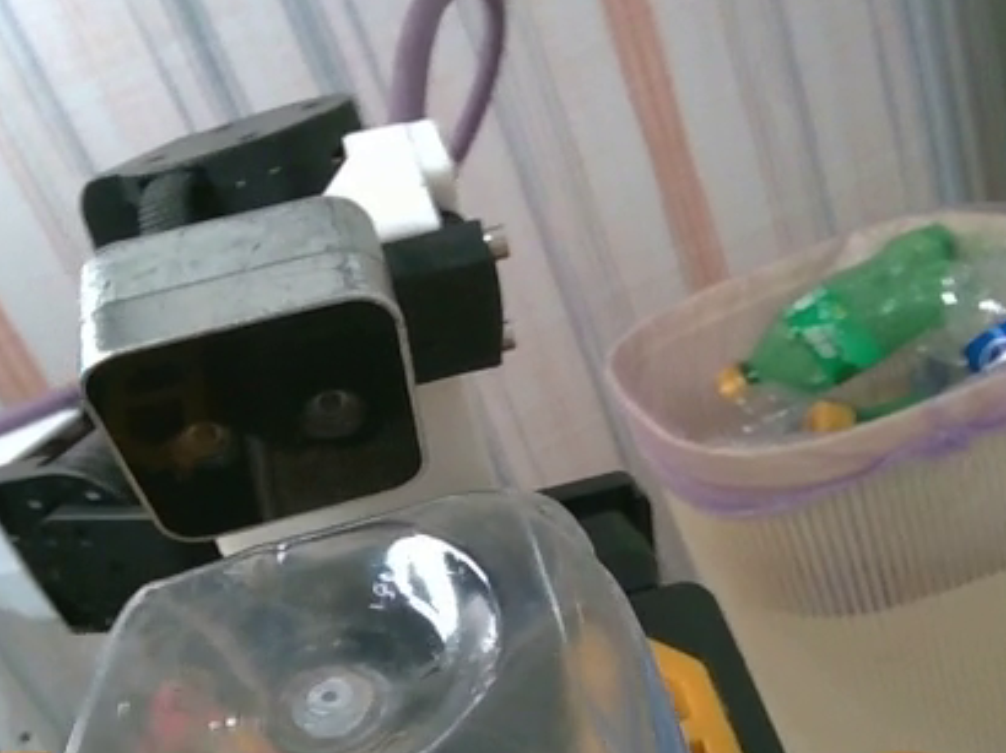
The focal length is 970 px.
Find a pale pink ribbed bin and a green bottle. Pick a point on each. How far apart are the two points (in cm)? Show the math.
Pale pink ribbed bin: pixel (936, 577), depth: about 44.1 cm
Green bottle: pixel (877, 307), depth: about 57.8 cm
Offset across the image: about 14.8 cm
Depth offset = 57.8 - 44.1 = 13.7 cm
Distance = sqrt(offset across the image^2 + depth offset^2) = sqrt(14.8^2 + 13.7^2) = 20.2 cm
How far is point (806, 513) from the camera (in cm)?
43.7
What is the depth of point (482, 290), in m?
0.138
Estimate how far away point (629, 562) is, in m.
0.159
